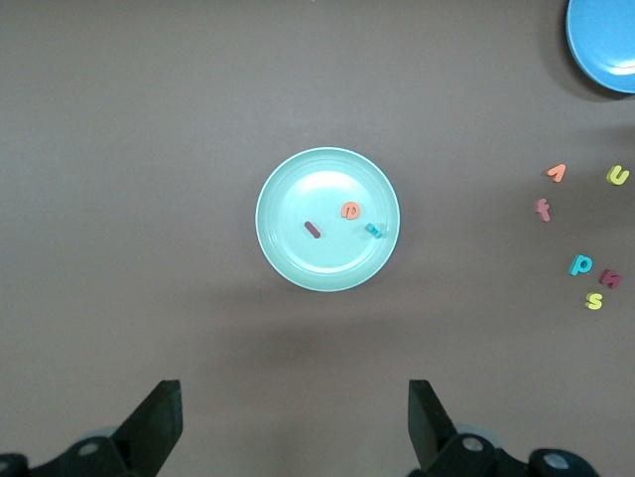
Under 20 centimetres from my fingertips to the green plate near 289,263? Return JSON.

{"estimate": false}

